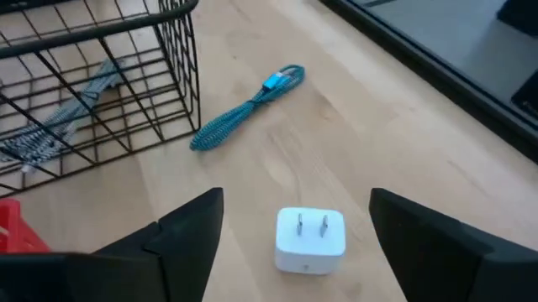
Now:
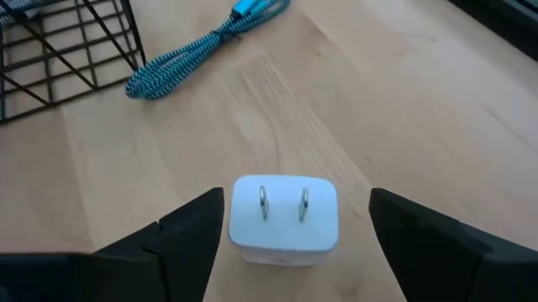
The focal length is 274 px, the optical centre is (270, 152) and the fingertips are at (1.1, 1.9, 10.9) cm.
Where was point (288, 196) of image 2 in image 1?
[314, 220]
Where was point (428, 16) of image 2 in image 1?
[408, 91]
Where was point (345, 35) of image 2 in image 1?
[345, 104]
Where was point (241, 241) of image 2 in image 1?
[284, 248]
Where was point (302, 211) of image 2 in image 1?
[323, 230]
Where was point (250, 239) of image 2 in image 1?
[289, 247]
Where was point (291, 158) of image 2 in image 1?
[308, 196]
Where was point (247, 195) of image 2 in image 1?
[288, 219]
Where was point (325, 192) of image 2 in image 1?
[337, 218]
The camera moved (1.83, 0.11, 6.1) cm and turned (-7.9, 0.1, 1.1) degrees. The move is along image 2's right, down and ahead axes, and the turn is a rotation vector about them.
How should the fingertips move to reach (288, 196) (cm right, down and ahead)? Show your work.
Match in image 1: (314, 220)
Lens distortion: small
Without the rotation = (314, 220) rotated by (7.9, -0.1, -1.1) degrees = (313, 180)
Parallax in x = 313 - 288 = 25 px
Pixels from centre = 313 - 270 = 43 px
Depth = (focal length * move right - pixels from centre * move ahead) / parallax = (274 * 1.83 - 43 * 6.1) / 25 = (501.42 - 262.3) / 25 = 239.12 / 25 = 9.6 cm
Right of the camera = (x - centre x) * depth / focal length = (288 - 270) * 9.6 / 274 = 0.6 cm
Down from the camera = (y - centre y) * depth / focal length = (196 - 152) * 9.6 / 274 = 1.5 cm
From the fingertips = (right, down, depth) - fingertips = (0.6, 1.5, 9.6) - (1.1, 1.9, 10.9) = (-0.5, -0.4, -1.3) cm
Between the fingers? yes
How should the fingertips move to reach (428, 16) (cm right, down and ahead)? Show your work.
Match in image 1: (408, 91)
Lens distortion: small
Without the rotation = (408, 91) rotated by (7.9, -0.1, -1.1) degrees = (412, 47)
Parallax in y = 47 - 16 = 31 px
Pixels from centre = 47 - 152 = -105 px
Depth = (focal length * move down - pixels from centre * move ahead) / parallax = (274 * 0.11 - (-105) * 6.1) / 31 = (30.14 - (-640.5)) / 31 = 670.64 / 31 = 21.6 cm
Right of the camera ≈ 12.6 cm
Down from the camera ≈ -10.9 cm
From the fingertips = (right, down, depth) - fingertips = (12.6, -10.9, 21.6) - (1.1, 1.9, 10.9) = (11.5, -12.8, 10.7) cm
Between the fingers? no
